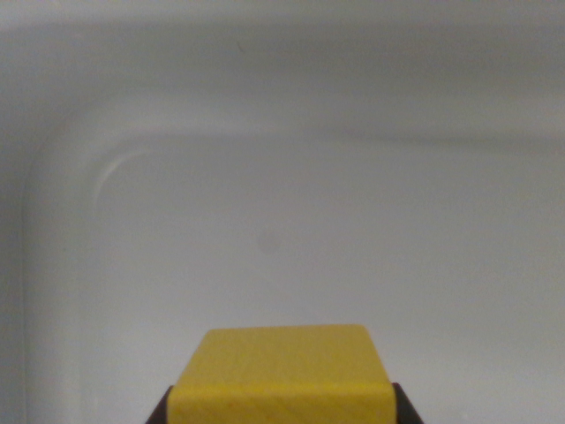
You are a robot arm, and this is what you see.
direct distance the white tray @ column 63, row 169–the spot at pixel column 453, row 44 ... 242 mm
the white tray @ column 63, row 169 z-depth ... 328 mm
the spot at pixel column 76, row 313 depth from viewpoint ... 341 mm
